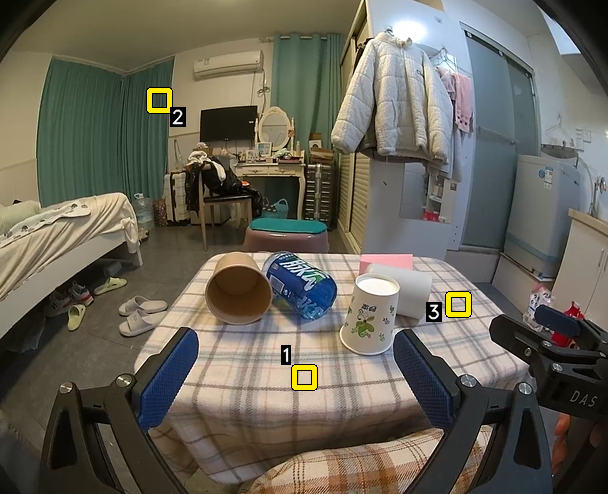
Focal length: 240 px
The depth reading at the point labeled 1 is 22.8 cm.
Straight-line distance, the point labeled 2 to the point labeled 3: 383.1 cm.
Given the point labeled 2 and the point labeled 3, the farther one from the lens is the point labeled 2.
